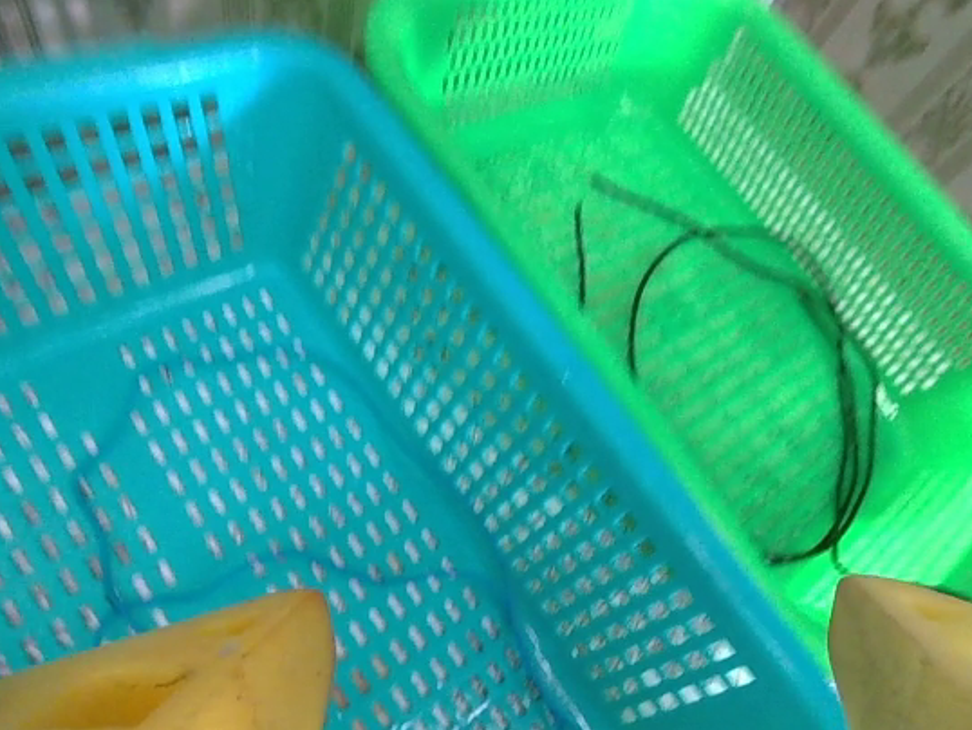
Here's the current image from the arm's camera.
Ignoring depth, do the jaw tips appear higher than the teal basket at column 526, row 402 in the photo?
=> no
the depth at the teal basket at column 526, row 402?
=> roughly 0.261 m
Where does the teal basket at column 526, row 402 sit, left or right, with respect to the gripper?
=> left
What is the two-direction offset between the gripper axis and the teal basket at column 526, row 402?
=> 0.018 m to the left, 0.055 m down
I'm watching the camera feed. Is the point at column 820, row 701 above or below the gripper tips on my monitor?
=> below
